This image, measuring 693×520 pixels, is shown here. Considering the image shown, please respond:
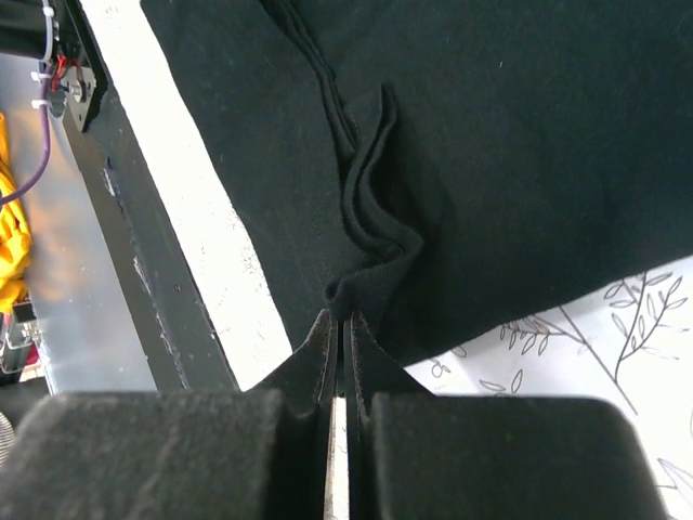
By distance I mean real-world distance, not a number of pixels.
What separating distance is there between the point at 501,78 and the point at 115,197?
13.67 inches

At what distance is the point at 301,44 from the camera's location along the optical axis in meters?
0.182

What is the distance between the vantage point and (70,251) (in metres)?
0.485

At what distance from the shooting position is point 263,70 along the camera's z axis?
0.193m

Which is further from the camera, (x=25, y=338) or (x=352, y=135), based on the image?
(x=25, y=338)

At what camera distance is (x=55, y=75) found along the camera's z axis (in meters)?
0.400

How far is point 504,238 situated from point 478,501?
12.0 cm

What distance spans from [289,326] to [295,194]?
6.4cm

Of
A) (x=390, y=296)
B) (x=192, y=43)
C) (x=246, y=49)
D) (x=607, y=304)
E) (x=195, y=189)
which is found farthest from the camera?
(x=195, y=189)

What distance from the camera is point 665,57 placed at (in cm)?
10.4

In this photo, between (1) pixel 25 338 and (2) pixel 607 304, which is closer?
(2) pixel 607 304

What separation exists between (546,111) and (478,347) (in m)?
0.084

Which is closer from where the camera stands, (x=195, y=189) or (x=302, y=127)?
(x=302, y=127)

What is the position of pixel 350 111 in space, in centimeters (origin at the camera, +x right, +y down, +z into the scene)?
(0.1, -6.2, 17.1)

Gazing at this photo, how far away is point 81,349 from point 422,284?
509 millimetres

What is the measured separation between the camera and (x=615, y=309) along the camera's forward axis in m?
0.126

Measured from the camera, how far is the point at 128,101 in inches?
12.82

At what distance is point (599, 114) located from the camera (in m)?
0.115

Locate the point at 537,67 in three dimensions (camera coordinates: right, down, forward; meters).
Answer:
(0.056, -0.058, 0.124)

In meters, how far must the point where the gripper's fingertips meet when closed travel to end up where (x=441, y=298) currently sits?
0.038

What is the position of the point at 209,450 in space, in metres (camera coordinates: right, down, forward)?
(-0.010, 0.014, 0.031)

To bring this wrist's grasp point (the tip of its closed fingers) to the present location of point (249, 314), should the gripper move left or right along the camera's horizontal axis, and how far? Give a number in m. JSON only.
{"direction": "left", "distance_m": 0.057}

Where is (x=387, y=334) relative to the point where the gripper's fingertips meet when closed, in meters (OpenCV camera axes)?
(0.018, 0.009, 0.022)

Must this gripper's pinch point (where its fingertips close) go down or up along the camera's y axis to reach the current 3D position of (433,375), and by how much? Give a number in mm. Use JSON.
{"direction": "down", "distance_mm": 26}

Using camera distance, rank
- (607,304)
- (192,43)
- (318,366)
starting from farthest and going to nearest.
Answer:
1. (192,43)
2. (607,304)
3. (318,366)

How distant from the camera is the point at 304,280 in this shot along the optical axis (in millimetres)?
193

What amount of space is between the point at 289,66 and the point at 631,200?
143 millimetres
